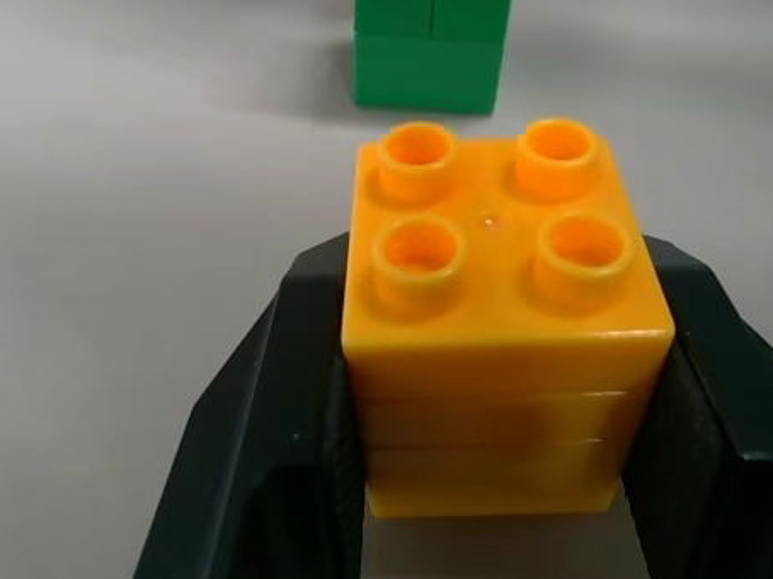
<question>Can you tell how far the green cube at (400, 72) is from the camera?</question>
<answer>14.0 centimetres</answer>
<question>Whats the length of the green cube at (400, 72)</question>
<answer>3.0 centimetres</answer>
